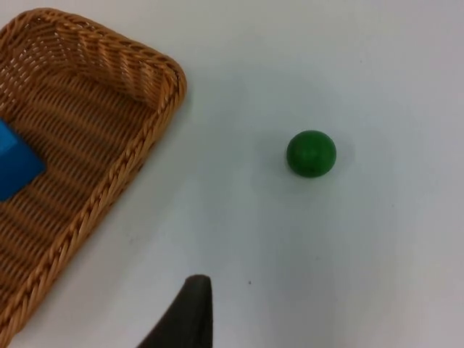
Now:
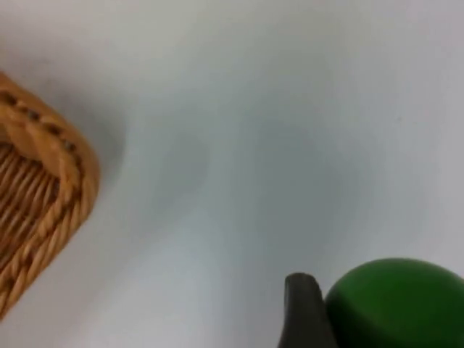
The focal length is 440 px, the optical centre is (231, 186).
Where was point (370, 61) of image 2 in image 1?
[331, 36]
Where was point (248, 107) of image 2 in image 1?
[259, 67]
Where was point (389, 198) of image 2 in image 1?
[357, 108]
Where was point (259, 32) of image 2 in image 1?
[261, 28]
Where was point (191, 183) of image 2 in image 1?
[229, 112]
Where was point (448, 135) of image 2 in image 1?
[388, 69]
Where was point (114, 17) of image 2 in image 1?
[173, 30]
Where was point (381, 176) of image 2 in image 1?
[350, 96]
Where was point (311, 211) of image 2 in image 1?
[308, 120]
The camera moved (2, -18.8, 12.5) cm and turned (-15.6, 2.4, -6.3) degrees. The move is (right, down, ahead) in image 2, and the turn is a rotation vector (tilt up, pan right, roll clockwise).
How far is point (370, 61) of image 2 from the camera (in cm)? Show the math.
Same point in image 1: (331, 36)
Lens distortion: small
With the camera's turn undone = (331, 36) rotated by (15.6, -2.4, 6.3) degrees = (349, -99)
Parallax in y = -99 - 61 = -160 px
Pixels from centre = -99 - 186 = -285 px
Depth = (focal length * move down - pixels from centre * move ahead) / parallax = (440 * (-18.8) - (-285) * 12.5) / (-160) = (-8272 - (-3562.5)) / (-160) = -4709.5 / (-160) = 29.4 cm
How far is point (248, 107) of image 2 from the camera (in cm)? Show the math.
Same point in image 1: (259, 67)
Lens distortion: small
With the camera's turn undone = (259, 67) rotated by (15.6, -2.4, 6.3) degrees = (264, -71)
Parallax in y = -71 - 107 = -178 px
Pixels from centre = -71 - 186 = -257 px
Depth = (focal length * move down - pixels from centre * move ahead) / parallax = (440 * (-18.8) - (-257) * 12.5) / (-178) = (-8272 - (-3212.5)) / (-178) = -5059.5 / (-178) = 28.4 cm
